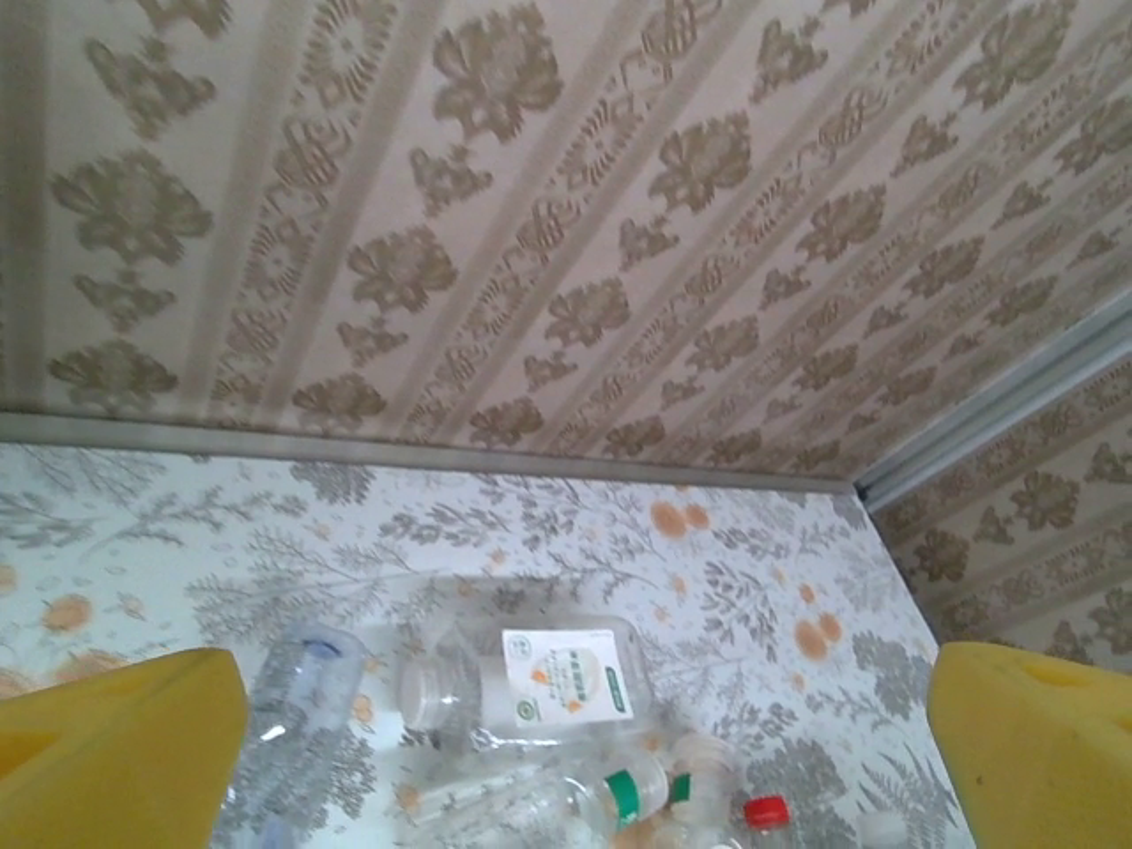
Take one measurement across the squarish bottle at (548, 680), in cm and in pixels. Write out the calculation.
Real size ≈ 16.6 cm
Endpoints: (399, 691), (646, 674)
Size in the image = √((646 - 399)² + (691 - 674)²) = 248 px
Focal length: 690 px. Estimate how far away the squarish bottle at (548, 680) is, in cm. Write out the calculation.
Distance from the camera = focal length × real size / size in the image = 690 × 16.6 / 248 = 46.2 cm
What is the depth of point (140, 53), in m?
0.288
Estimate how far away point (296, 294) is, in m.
0.417
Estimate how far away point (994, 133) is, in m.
0.457
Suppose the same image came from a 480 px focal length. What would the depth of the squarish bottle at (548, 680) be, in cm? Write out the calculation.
Distance from the camera = focal length × real size / size in the image = 480 × 16.6 / 248 = 32.1 cm
